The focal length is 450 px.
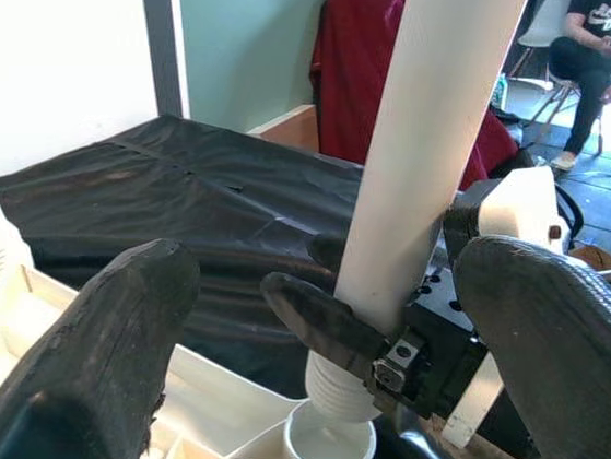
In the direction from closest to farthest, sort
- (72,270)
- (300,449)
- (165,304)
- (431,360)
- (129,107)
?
(165,304) → (431,360) → (300,449) → (72,270) → (129,107)

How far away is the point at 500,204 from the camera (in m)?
0.160

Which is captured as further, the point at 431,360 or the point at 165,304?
the point at 431,360

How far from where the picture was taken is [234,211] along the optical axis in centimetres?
59.6

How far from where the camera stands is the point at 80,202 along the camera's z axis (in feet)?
1.989

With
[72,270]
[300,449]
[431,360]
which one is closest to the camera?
[431,360]

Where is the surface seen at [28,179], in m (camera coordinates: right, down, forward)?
(-0.412, -0.074, 0.648)

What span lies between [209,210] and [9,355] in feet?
1.015

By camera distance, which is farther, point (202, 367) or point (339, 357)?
point (202, 367)

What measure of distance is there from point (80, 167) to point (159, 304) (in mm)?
711

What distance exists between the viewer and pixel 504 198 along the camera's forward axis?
162 millimetres

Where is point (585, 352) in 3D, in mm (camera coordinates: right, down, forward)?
(41, 18, 65)

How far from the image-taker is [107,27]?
757mm

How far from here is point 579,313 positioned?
0.068 meters

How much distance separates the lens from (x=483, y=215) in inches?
6.34

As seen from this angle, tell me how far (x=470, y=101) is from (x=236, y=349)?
0.281m

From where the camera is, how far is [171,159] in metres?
0.742

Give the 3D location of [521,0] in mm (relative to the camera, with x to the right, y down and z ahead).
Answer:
(67, -71, 141)

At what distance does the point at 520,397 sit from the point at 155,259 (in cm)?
7.1

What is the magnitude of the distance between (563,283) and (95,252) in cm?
49.0

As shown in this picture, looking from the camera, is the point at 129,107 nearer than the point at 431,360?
No

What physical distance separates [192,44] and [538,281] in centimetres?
99.8

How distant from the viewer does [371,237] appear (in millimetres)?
193
